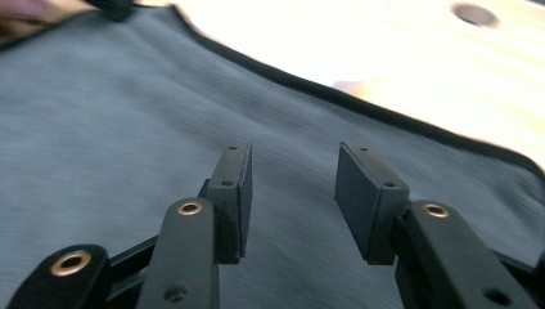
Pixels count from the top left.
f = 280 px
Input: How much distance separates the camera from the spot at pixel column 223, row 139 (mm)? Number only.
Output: 184
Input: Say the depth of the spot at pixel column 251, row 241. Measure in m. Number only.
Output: 0.147
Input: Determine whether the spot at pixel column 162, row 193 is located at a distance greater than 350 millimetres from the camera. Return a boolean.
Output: false
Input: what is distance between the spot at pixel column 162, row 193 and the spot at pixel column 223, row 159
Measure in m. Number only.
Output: 0.083
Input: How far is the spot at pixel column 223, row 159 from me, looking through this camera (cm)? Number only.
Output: 9.3
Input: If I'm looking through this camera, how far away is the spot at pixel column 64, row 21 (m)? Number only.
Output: 0.246
